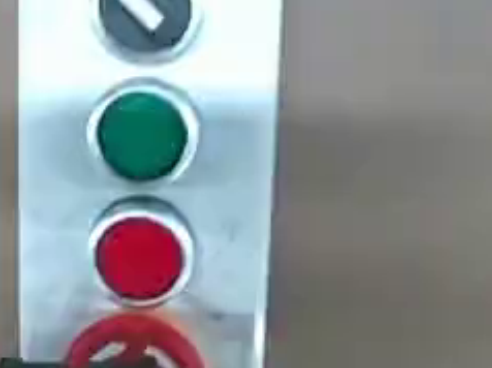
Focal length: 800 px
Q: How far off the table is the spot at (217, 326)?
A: ~0.068 m
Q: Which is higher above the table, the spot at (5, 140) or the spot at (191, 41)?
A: The spot at (191, 41)
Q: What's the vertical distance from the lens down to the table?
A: ~0.285 m
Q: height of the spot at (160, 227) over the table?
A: ~0.077 m
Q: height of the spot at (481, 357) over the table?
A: ~0.000 m
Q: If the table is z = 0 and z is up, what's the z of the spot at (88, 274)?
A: ~0.070 m
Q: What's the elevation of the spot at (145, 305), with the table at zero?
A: ~0.076 m
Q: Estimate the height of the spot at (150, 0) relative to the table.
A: ~0.077 m
